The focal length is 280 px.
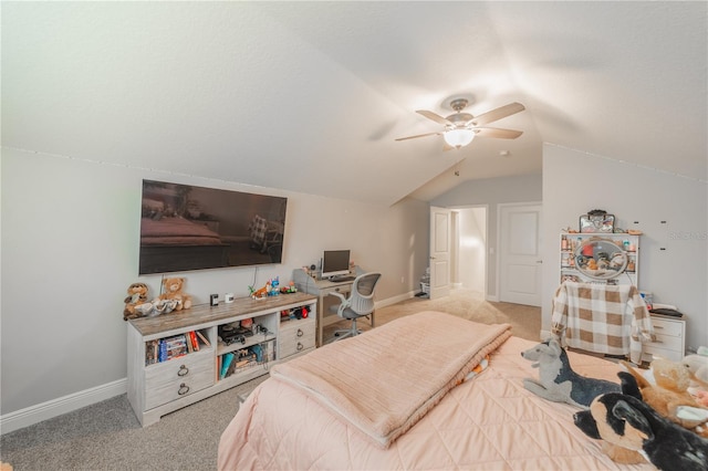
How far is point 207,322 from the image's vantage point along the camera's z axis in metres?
2.37

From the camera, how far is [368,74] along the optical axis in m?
2.11

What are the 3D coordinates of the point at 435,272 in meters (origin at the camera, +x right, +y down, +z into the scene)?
(1.73, 0.79, 5.92)

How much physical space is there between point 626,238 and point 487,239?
8.85ft

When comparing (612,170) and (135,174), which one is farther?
(612,170)

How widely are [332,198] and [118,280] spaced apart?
2.73m

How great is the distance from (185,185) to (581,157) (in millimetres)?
4485

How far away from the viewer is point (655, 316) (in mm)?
2809

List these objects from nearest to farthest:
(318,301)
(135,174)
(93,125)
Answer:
1. (93,125)
2. (135,174)
3. (318,301)

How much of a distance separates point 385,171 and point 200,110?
2482 millimetres

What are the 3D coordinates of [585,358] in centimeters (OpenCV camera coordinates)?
(138, 74, 166)

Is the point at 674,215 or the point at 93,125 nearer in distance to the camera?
the point at 93,125

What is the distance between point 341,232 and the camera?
14.8 ft

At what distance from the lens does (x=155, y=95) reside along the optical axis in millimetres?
1901

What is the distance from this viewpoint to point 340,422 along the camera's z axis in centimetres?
110

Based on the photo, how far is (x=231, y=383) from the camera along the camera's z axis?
2.54 m

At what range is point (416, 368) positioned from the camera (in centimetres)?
149

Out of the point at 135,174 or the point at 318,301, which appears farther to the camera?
the point at 318,301

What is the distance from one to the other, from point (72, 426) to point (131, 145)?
7.03ft

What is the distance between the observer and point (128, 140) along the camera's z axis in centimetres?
221

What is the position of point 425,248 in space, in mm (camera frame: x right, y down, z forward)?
(1662, 296, 6477)

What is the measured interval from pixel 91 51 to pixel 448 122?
7.69 ft

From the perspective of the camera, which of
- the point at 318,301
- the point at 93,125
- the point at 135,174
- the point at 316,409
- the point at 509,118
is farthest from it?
the point at 318,301
